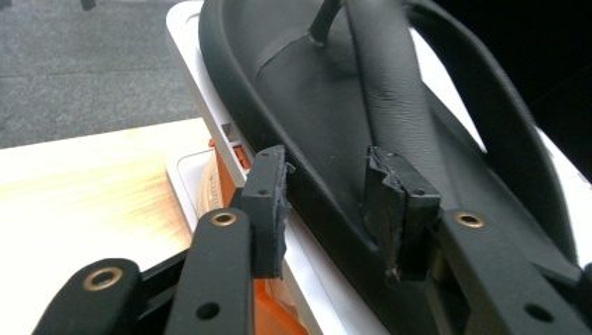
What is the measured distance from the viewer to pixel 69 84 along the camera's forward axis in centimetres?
98.2

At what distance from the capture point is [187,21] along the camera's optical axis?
161 millimetres

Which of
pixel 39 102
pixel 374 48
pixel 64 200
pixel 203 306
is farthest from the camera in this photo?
pixel 39 102

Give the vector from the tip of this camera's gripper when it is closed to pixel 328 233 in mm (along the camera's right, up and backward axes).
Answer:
(3, -18, -5)

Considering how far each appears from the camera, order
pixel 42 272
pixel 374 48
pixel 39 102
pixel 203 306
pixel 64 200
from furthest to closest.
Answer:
pixel 39 102 → pixel 64 200 → pixel 42 272 → pixel 374 48 → pixel 203 306

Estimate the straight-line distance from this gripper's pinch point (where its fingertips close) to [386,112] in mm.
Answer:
44

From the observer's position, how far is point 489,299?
0.165ft

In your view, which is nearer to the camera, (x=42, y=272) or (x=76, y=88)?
(x=42, y=272)

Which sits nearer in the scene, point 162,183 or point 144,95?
point 162,183

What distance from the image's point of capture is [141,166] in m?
0.29

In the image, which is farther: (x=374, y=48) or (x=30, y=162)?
(x=30, y=162)

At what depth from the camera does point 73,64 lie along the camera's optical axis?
102.0 cm

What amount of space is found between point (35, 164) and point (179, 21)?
0.672 ft

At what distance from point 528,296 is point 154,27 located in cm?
145.7

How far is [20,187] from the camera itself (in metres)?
0.25

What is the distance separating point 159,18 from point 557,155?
1.43m

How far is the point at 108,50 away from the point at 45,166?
104.7cm

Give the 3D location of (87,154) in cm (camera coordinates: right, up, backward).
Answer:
(-19.3, 1.2, -27.7)

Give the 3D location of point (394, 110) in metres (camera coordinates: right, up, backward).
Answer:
(0.041, 0.024, -0.127)

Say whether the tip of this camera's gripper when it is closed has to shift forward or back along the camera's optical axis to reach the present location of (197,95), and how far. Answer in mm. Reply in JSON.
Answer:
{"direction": "forward", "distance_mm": 32}

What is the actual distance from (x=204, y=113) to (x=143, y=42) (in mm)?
1251

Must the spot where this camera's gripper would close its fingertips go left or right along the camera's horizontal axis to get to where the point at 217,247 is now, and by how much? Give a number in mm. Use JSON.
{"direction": "left", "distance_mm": 26}

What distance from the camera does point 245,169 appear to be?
13.0 cm

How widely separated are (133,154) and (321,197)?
0.25 metres

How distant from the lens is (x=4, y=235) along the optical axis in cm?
22.9

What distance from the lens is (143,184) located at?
0.28 metres

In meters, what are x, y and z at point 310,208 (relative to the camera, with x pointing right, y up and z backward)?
(0.006, -0.016, -0.120)
